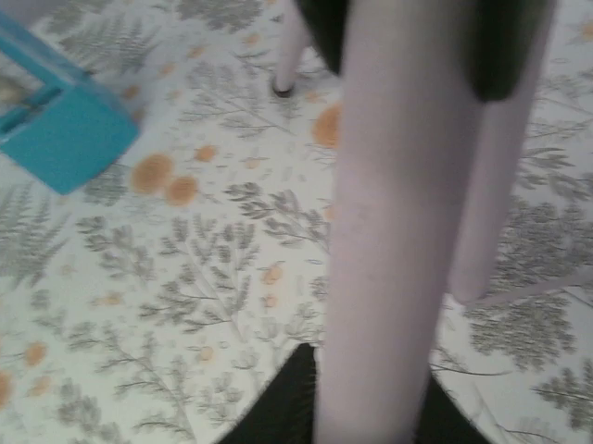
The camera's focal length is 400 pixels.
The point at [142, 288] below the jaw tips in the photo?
no
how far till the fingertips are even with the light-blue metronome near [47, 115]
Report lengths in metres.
0.242 m
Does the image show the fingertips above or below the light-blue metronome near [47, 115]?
below
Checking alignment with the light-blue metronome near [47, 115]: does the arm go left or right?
left
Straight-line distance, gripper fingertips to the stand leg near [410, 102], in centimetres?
6.9 cm
